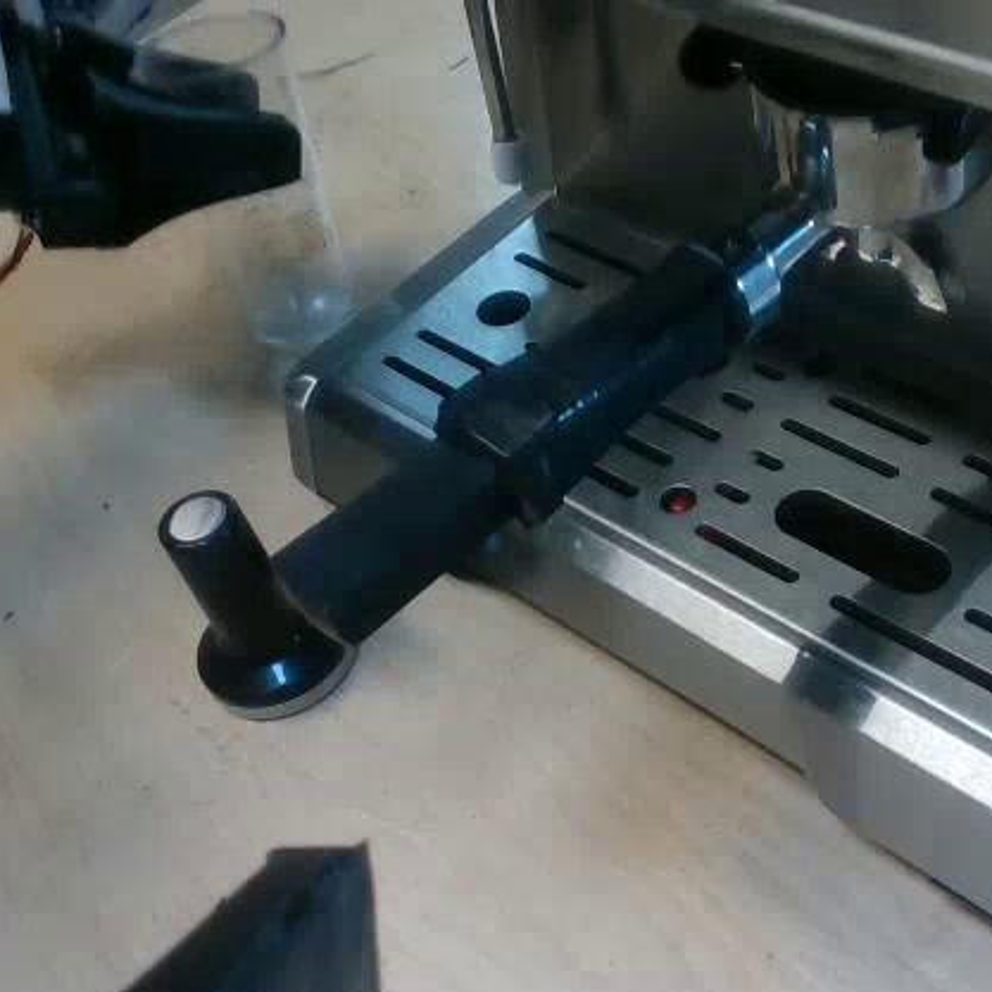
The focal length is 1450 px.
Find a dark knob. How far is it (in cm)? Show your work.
Pixel: (267, 664)
Endpoints: (162, 521), (309, 705)
Apparent size = sqrt((309 - 162)**2 + (705 - 521)**2) = 236 px
Actual size ~ 7.4 cm
Distance from the camera = focal length * actual size / apparent size = 1450 * 7.4 / 236 = 45.5 cm
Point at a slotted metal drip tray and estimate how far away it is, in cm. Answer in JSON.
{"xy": [964, 581], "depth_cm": 38.9}
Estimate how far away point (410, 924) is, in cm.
41.4
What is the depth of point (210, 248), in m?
0.64
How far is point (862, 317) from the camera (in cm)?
45.9
